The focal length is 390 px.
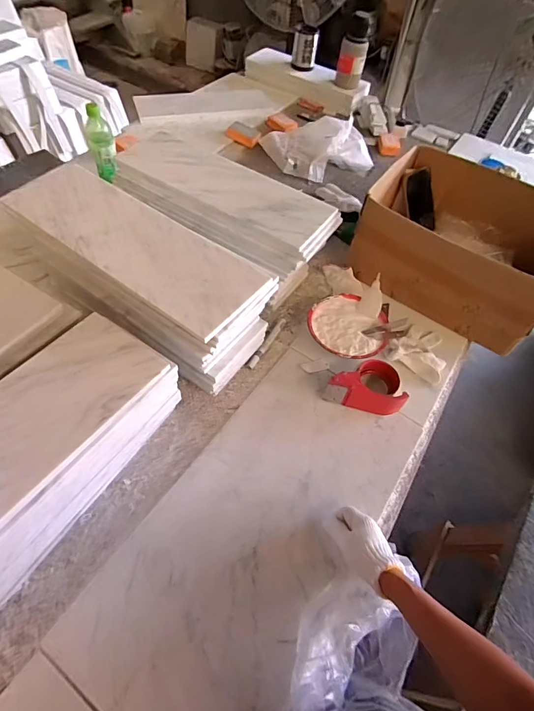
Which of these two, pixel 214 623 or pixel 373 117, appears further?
pixel 373 117

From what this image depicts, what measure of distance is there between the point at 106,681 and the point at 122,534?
175mm

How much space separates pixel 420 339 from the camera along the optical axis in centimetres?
84.1

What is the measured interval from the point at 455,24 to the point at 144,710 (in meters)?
2.253

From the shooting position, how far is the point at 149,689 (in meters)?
0.501

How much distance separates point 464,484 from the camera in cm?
153.3

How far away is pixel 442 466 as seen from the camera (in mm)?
1503

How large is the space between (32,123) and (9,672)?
2118 mm

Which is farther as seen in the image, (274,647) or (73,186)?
(73,186)

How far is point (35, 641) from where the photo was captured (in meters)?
0.529

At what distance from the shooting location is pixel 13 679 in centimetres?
49.7

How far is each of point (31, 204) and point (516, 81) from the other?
5.423 ft

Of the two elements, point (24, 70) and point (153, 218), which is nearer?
point (153, 218)

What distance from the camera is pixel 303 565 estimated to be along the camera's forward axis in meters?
0.598

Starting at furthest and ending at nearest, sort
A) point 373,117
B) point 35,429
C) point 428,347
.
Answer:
1. point 373,117
2. point 428,347
3. point 35,429

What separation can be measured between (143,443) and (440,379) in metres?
0.581

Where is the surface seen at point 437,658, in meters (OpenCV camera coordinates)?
(0.184, 0.328, 0.426)

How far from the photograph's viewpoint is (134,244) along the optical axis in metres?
0.622

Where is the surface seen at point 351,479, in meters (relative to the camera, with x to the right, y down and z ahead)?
(0.143, 0.210, 0.667)

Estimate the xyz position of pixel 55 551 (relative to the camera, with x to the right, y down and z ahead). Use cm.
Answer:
(-31.9, 29.6, 59.6)

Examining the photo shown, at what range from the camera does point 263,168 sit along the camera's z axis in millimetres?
1245

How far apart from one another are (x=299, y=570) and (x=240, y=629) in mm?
114

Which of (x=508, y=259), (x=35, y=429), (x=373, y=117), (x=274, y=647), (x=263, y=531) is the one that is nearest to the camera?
(x=35, y=429)
